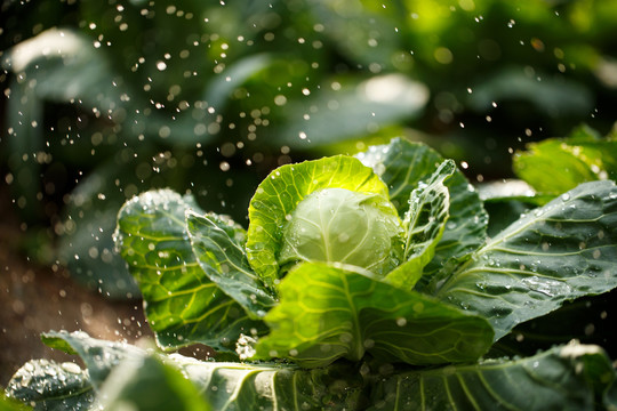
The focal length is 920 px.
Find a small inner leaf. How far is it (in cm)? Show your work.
Location: (424, 226)
Endpoints: (402, 287), (446, 160)
Apparent size = √((446 - 402)² + (287 - 160)²) = 134 px
Real size ≈ 13.7 cm
Distance from the camera = focal length × real size / apparent size = 920 × 13.7 / 134 = 94.1 cm
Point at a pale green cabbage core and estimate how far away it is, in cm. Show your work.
Location: (343, 231)
Endpoints: (283, 230), (401, 232)
Apparent size = √((401 - 283)² + (232 - 230)²) = 118 px
Real size ≈ 11.9 cm
Distance from the camera = focal length × real size / apparent size = 920 × 11.9 / 118 = 92.8 cm
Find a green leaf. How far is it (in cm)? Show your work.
Location: (366, 322)
Endpoints: (272, 311), (491, 336)
Apparent size = √((491 - 272)² + (336 - 311)²) = 220 px
Real size ≈ 20.9 cm
Distance from the camera = focal length × real size / apparent size = 920 × 20.9 / 220 = 87.4 cm
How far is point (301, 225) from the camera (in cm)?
94.3
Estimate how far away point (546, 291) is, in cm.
95.6
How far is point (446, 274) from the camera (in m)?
0.989
